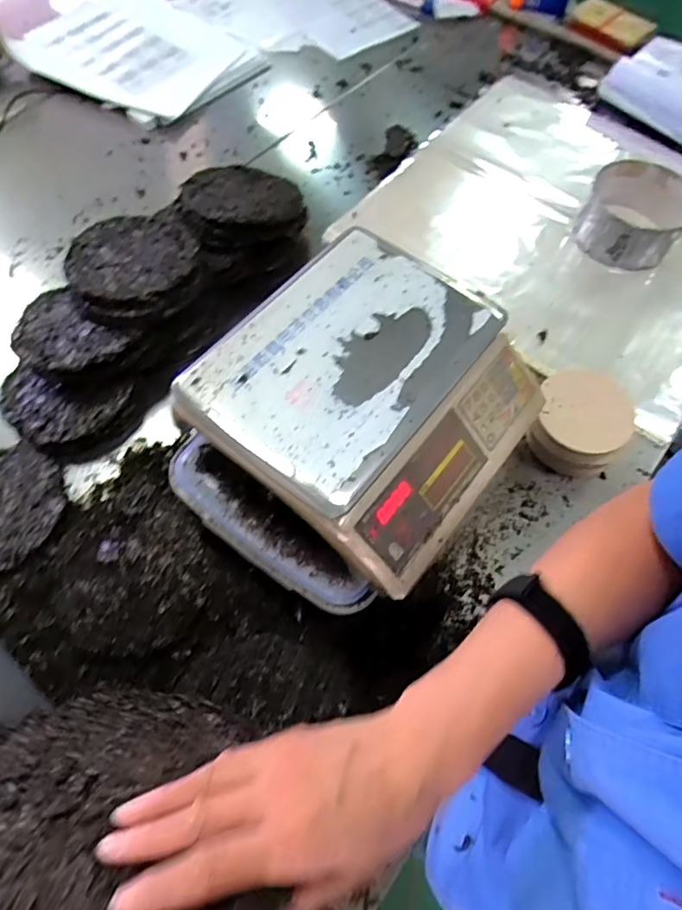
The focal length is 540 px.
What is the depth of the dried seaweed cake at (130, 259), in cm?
85.4
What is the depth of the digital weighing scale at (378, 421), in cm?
61.6
